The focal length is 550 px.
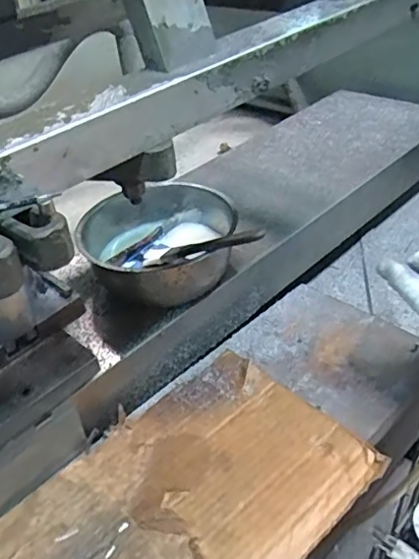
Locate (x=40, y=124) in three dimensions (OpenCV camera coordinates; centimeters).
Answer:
(-10.9, -10.0, 34.5)

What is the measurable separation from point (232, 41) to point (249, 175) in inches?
17.06

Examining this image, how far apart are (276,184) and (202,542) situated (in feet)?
1.779

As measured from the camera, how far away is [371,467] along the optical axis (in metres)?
0.507

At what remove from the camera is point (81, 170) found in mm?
361

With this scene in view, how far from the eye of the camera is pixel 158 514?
1.613ft

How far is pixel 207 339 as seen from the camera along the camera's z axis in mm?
677

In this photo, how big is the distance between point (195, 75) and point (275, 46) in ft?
0.314

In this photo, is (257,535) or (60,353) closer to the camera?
(257,535)

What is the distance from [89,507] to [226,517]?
0.416 ft

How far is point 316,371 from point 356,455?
116 millimetres

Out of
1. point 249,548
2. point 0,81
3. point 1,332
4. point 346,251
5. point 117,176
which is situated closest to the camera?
point 117,176

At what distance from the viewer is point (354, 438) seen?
1.725ft

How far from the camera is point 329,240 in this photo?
2.753 ft

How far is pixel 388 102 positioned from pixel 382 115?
1.73 inches

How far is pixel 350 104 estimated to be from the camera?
1.058 meters

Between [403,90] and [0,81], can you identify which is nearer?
[403,90]

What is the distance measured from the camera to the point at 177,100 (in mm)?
398

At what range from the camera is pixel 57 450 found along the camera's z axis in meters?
0.545

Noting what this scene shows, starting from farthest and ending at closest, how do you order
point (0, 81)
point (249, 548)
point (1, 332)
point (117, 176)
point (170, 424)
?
point (0, 81) > point (170, 424) > point (1, 332) > point (249, 548) > point (117, 176)

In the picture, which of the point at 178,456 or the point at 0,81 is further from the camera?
the point at 0,81

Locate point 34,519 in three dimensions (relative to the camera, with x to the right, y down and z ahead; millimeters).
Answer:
(-159, 217, 506)

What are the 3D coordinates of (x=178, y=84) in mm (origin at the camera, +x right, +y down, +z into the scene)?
(-22, -142, 390)
